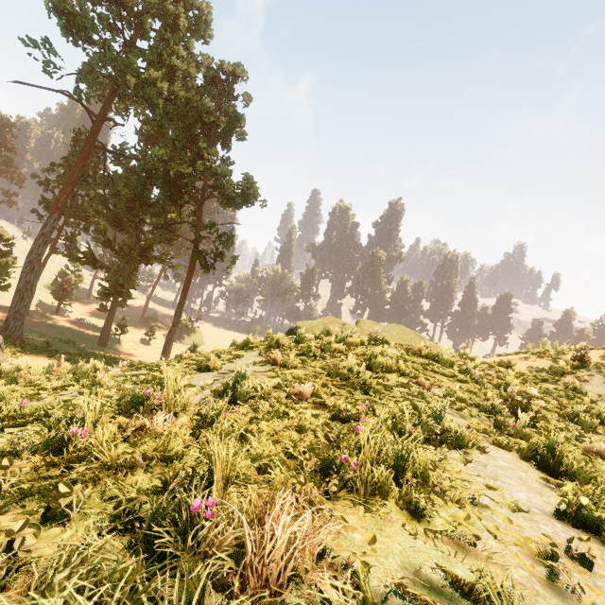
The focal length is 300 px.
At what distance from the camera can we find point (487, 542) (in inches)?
67.0

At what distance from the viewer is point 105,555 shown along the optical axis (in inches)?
39.8

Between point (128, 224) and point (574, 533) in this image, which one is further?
point (128, 224)

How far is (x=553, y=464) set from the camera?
11.3ft

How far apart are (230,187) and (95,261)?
67.9 ft

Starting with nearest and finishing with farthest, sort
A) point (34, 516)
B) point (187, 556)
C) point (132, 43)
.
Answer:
point (187, 556) → point (34, 516) → point (132, 43)

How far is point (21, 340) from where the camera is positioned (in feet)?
80.9

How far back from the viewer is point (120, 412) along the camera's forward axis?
3104mm

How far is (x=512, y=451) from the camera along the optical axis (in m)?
3.86

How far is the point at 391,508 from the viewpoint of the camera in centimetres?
185

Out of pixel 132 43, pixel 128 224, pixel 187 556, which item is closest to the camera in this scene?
pixel 187 556

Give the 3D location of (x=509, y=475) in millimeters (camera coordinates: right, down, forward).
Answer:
(2115, 1759, 3084)

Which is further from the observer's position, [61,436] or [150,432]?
[150,432]

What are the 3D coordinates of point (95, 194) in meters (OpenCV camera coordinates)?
(-26.46, -13.87, 38.75)

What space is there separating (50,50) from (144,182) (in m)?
9.24

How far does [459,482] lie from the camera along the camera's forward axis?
2512mm

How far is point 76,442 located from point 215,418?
96 centimetres

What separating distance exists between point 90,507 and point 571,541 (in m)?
2.66

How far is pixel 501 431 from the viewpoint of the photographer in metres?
4.63

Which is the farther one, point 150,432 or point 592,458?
point 592,458

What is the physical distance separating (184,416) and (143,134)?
43327 mm

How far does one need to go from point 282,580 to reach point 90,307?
2884 inches

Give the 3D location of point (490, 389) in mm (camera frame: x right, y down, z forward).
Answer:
(4652, 2168, 7500)
